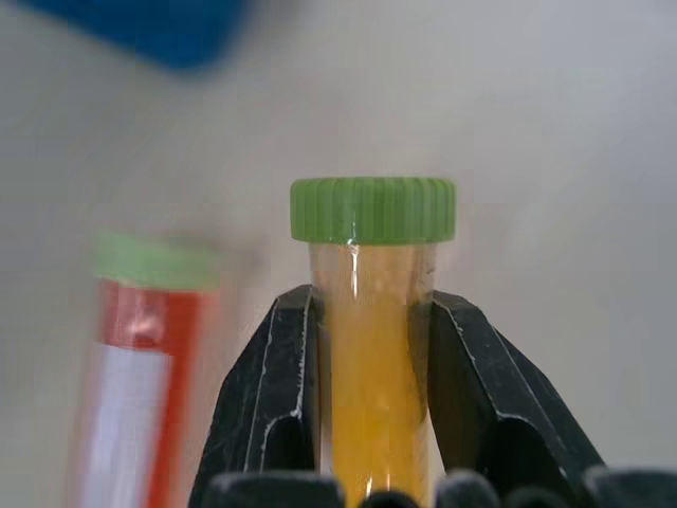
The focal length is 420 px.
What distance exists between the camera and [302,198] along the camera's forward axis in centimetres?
8.7

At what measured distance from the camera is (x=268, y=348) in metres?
0.07

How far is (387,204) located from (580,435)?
0.156 ft

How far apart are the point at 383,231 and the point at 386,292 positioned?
0.01 metres

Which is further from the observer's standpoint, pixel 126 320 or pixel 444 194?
pixel 126 320

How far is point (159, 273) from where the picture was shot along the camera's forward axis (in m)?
0.13

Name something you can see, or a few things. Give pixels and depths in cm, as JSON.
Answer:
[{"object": "tube", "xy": [370, 350], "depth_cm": 8.3}]

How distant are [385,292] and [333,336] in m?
0.01

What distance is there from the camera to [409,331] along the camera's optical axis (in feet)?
0.28

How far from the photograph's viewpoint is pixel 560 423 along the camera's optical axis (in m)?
0.06

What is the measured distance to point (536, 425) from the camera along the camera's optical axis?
58 mm

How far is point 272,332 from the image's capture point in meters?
0.08

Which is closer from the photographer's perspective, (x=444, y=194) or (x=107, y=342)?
(x=444, y=194)

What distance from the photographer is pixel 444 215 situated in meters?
0.09

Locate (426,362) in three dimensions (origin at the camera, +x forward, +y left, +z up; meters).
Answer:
(0.089, -0.020, -0.023)

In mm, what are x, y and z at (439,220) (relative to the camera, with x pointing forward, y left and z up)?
(86, -22, 7)

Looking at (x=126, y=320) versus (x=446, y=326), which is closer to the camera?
(x=446, y=326)
